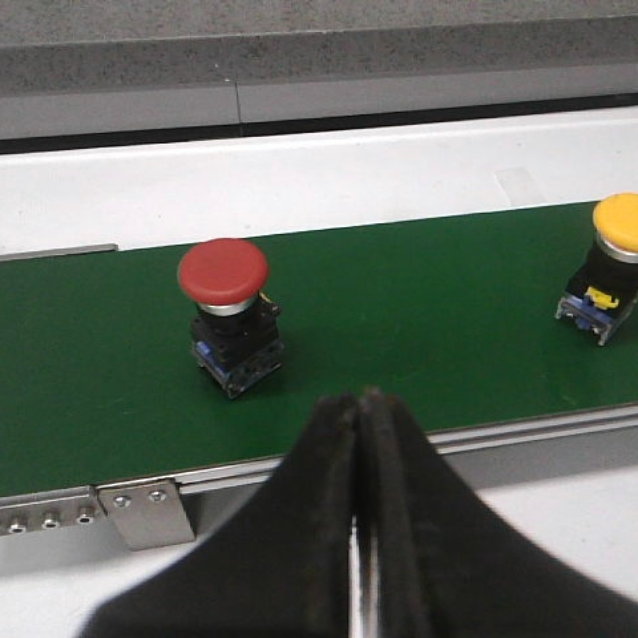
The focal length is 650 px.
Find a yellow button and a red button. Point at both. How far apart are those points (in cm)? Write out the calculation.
Yellow button: at (636, 222), depth ≈ 30.5 cm
Red button: at (221, 271), depth ≈ 28.0 cm
Gap in the image plane ≈ 18.9 cm
Depth gap = 30.5 - 28.0 = 2.5 cm
Straight-line distance = √(gap in the image plane² + depth gap²) = √(18.9² + 2.5²) = 19.1 cm
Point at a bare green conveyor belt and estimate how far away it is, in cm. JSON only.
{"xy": [80, 388], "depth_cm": 32.3}
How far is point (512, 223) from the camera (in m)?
0.408
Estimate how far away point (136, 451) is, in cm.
30.1
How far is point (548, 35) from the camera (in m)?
0.540
